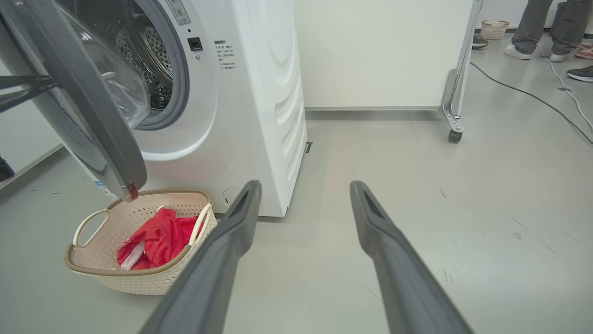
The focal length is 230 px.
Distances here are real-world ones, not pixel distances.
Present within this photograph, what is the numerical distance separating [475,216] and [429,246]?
0.530 ft

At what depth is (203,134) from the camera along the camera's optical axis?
48.6 centimetres

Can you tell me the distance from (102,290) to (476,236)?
0.893 metres

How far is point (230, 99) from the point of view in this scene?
0.412 m

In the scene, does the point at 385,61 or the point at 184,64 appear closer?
the point at 184,64

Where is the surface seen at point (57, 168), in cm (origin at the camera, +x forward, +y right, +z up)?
(104.3, -113.9, 7.9)

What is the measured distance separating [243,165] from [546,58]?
2218 millimetres

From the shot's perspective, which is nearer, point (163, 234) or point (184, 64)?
point (184, 64)

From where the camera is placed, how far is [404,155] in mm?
798

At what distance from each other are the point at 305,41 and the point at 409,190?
0.627 m

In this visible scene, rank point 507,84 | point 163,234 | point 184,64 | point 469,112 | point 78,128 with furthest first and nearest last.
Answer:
point 507,84, point 469,112, point 163,234, point 184,64, point 78,128

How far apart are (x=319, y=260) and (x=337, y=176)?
0.313 meters

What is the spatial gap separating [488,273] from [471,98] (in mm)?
967

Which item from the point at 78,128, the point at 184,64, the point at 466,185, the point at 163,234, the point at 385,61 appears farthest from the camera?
the point at 385,61

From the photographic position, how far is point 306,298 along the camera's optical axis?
1.514 feet

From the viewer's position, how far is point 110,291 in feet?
1.714

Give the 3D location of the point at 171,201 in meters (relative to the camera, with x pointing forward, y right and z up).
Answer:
(0.575, -0.316, -0.041)

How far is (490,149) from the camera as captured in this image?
2.476ft

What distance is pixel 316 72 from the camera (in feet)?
2.883

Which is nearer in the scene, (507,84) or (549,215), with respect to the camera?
(549,215)

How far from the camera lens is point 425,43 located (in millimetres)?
738

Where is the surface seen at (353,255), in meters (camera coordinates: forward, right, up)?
(0.525, 0.132, -0.163)

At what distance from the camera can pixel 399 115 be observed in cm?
102.5
